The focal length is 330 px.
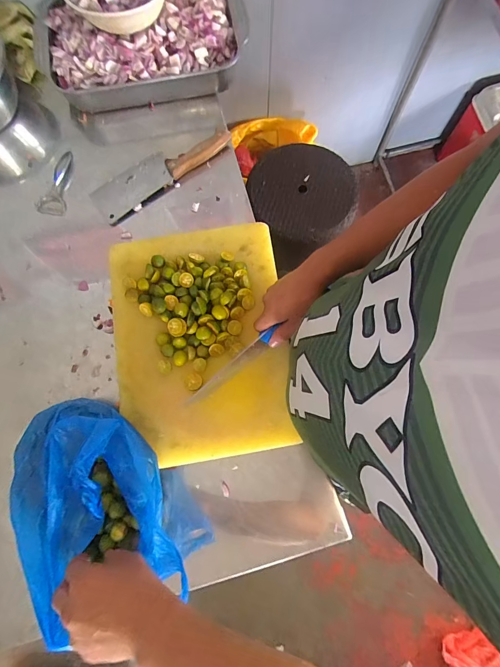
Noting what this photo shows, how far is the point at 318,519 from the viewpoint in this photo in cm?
79.5

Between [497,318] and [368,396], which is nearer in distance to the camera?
[497,318]

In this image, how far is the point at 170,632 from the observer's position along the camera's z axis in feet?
1.137

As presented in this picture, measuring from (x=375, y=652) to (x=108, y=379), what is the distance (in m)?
1.387

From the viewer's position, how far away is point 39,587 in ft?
1.485

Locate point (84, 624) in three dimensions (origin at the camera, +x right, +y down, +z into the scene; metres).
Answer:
(-0.167, 0.294, 0.362)

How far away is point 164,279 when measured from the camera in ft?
1.937

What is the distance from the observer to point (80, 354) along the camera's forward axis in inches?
24.09

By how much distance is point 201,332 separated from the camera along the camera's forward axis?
57.8 cm

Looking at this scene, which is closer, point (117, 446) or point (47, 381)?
point (117, 446)

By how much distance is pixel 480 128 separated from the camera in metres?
1.190

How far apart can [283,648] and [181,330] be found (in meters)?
1.271

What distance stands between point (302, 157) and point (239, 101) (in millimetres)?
421

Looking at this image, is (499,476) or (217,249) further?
(217,249)

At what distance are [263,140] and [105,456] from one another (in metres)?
1.117

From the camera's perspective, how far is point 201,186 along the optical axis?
2.176 feet

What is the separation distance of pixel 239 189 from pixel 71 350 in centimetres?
44.5

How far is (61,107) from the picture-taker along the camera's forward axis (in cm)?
75.8

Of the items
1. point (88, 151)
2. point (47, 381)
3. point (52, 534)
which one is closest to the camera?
point (52, 534)

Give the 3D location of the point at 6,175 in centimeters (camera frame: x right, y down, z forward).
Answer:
(-57.6, -37.6, 79.1)

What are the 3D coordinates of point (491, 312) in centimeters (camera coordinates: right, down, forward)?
(12.4, -1.1, 16.8)

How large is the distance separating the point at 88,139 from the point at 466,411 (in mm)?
933

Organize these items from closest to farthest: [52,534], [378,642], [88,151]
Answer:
[52,534], [88,151], [378,642]
